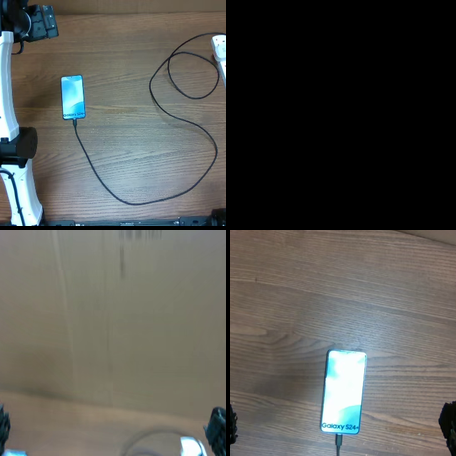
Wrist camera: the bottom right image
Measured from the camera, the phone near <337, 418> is 15.3 inches away.
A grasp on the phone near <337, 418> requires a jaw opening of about 2.9 inches.
